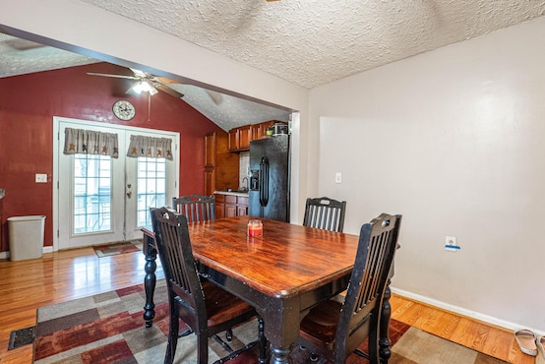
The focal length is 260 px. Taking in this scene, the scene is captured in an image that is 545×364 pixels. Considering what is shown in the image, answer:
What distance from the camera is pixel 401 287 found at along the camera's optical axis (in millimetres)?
2574

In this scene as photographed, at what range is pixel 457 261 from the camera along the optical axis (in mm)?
2213

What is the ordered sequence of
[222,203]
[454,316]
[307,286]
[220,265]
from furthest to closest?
[222,203], [454,316], [220,265], [307,286]

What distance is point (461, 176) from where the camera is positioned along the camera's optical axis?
2.18 metres

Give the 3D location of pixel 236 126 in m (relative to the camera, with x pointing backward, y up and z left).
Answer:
(-5.44, 1.15, 0.72)

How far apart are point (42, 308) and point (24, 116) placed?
299 centimetres

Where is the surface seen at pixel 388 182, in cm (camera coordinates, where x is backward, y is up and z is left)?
(-266, -1, -121)

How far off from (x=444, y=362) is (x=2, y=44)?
4.70 metres

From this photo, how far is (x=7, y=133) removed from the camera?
12.5 ft

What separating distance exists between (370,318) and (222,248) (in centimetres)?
87

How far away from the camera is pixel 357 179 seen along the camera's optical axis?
2913 mm

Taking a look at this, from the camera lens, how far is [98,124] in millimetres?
4539

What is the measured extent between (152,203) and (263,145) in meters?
2.66

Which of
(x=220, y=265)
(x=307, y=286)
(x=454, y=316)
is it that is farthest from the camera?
(x=454, y=316)

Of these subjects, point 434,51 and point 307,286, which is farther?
point 434,51

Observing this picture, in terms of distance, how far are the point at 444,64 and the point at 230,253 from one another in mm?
2454

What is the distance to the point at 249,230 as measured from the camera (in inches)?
72.8

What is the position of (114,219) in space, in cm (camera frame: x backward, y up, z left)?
(-481, -67, 278)

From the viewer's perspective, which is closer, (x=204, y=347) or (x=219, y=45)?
(x=204, y=347)

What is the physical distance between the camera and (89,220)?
4572 millimetres

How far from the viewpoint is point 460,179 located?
2190 mm

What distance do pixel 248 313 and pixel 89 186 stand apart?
429 centimetres

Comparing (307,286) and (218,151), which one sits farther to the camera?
(218,151)
